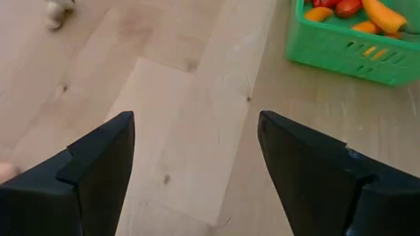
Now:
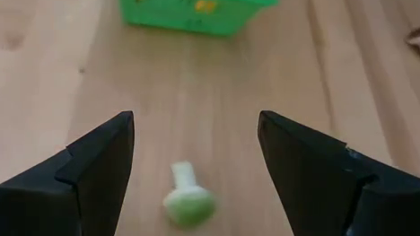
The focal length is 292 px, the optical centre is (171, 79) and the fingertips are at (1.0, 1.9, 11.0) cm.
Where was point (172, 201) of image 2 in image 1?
out of view
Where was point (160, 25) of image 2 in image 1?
[323, 67]
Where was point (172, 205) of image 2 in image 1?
out of view
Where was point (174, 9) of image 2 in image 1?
[339, 52]
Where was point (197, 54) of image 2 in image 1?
[360, 100]
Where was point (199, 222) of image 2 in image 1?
out of view
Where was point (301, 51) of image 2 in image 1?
out of view
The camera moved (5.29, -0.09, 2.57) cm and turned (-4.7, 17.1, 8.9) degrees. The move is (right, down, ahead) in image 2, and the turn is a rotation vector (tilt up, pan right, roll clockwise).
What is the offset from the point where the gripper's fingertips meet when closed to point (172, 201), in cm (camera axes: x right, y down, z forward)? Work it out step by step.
Same point in image 1: out of view, so can't triangulate
Depth by eye ≈ 15.3 cm
Right of the camera = (x - centre x) * depth / focal length = (172 - 171) * 15.3 / 292 = 0.1 cm
Down from the camera = (y - centre y) * depth / focal length = (201 - 79) * 15.3 / 292 = 6.4 cm
From the fingertips = (right, down, depth) - fingertips = (0.1, 6.4, 15.3) - (1.0, 1.9, 11.0) = (-0.9, 4.5, 4.3) cm
Between the fingers? no
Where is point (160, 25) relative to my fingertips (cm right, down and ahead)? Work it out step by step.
Same point in image 1: (323, 67)
Lens distortion: small
With the camera's turn undone = (323, 67) rotated by (4.7, -17.1, -8.9) degrees = (221, 30)
Shift in x = 221 - 160 = 61 px
Pixels from centre = 221 - 171 = 50 px
Depth = (focal length * move right - pixels from centre * move ahead) / shift = (292 * 5.29 - 50 * 2.57) / 61 = (1544.68 - 128.5) / 61 = 1416.18 / 61 = 23.2 cm
Right of the camera = (x - centre x) * depth / focal length = (160 - 171) * 23.2 / 292 = -0.9 cm
Down from the camera = (y - centre y) * depth / focal length = (25 - 79) * 23.2 / 292 = -4.3 cm
From the fingertips = (right, down, depth) - fingertips = (-0.9, -4.3, 23.2) - (1.0, 1.9, 11.0) = (-1.9, -6.2, 12.2) cm
Between the fingers? no
